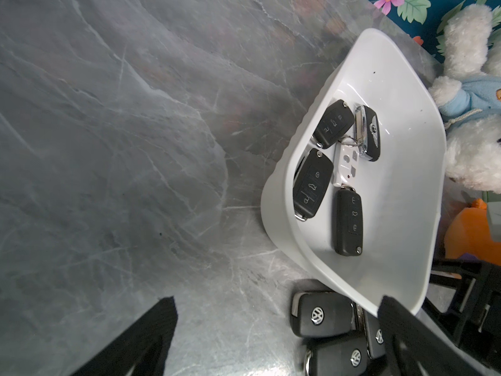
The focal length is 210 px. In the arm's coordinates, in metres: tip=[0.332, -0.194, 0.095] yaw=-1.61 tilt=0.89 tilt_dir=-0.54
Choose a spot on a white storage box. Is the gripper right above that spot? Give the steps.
White storage box: at (397, 183)
Where the gripper would land: (227, 285)
Gap right in the image ≈ 0.201 m
Gap up in the image ≈ 0.100 m
Image right, in the arm's axes = (cos(yaw), sin(yaw)) = (cos(-1.61), sin(-1.61)) = (-0.039, -0.999)
Image up, in the arm's axes = (-sin(yaw), cos(yaw)) = (0.999, -0.039)
Move = gap right × image right + gap up × image up = 0.201 × (-0.039, -0.999) + 0.100 × (0.999, -0.039) = (0.092, -0.205) m
Goal = tip + move = (0.332, -0.194) + (0.092, -0.205) = (0.424, -0.399) m
Distance to move = √(0.092² + (-0.205)²) = 0.225 m
Lined up (within 0.02 m)? 0.225 ≥ 0.02, so no
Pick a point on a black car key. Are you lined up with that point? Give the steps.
Black car key: at (336, 121)
Where the gripper would land: (227, 285)
Gap right in the image ≈ 0.102 m
Gap up in the image ≈ 0.151 m
Image right, in the arm's axes = (cos(yaw), sin(yaw)) = (cos(-1.61), sin(-1.61)) = (-0.039, -0.999)
Image up, in the arm's axes = (-sin(yaw), cos(yaw)) = (0.999, -0.039)
Move = gap right × image right + gap up × image up = 0.102 × (-0.039, -0.999) + 0.151 × (0.999, -0.039) = (0.147, -0.108) m
Goal = tip + move = (0.332, -0.194) + (0.147, -0.108) = (0.479, -0.302) m
Distance to move = √(0.147² + (-0.108)²) = 0.182 m
Lined up (within 0.02 m)? 0.182 ≥ 0.02, so no
